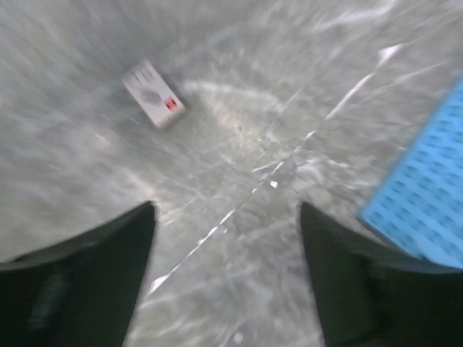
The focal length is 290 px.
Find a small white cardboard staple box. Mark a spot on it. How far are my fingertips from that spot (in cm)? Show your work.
Where the fingertips would meet: pixel (226, 207), depth ≈ 14.9 cm
Small white cardboard staple box: pixel (143, 82), depth ≈ 26.5 cm
Forward = object depth - fingertip depth = 26.5 - 14.9 = 11.6 cm
Right of the fingertips ≈ -8.2 cm
Down from the fingertips ≈ -10.2 cm
Straight-line distance = sqrt(forward^2 + right^2 + down^2) = sqrt(11.6^2 + (-8.2)^2 + (-10.2)^2) = 17.5 cm
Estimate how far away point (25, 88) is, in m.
0.277
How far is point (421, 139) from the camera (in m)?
0.238
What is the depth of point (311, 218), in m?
0.120
